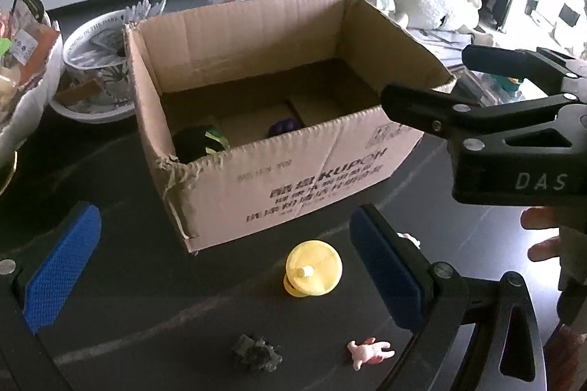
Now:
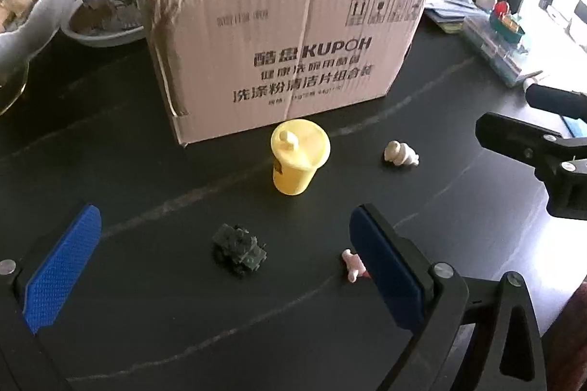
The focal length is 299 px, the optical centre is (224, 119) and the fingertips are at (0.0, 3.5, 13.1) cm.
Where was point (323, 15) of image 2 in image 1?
[345, 147]
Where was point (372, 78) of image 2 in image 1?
[381, 171]
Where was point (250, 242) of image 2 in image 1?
[269, 351]
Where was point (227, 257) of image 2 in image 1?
[246, 364]
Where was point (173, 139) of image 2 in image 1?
[180, 244]
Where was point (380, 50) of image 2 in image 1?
[393, 153]
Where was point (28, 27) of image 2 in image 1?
[12, 128]
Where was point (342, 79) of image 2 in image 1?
[352, 182]
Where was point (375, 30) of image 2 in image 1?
[392, 141]
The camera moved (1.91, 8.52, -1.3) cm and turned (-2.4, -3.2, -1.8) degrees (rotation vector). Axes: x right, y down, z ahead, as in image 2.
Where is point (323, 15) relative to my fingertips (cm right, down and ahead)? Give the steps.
Same point in image 1: (345, 147)
Lens distortion: too large to triangulate
Estimated depth ≈ 18.9 cm
Right of the camera ≈ 6.9 cm
Down from the camera ≈ -7.1 cm
Offset = (right, down, depth) - fingertips = (6.9, -7.1, 18.9) - (0.0, 3.5, 13.1) = (6.9, -10.6, 5.8) cm
If I closed now, would that point be between the fingertips? no
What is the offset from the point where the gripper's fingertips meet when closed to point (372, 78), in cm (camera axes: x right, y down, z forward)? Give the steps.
Same point in image 1: (381, 171)
Lens distortion: too large to triangulate
Estimated depth ≈ 26.3 cm
Right of the camera ≈ 14.5 cm
Down from the camera ≈ -4.0 cm
Offset = (right, down, depth) - fingertips = (14.5, -4.0, 26.3) - (0.0, 3.5, 13.1) = (14.5, -7.5, 13.2) cm
If I closed now, would that point be between the fingertips? no
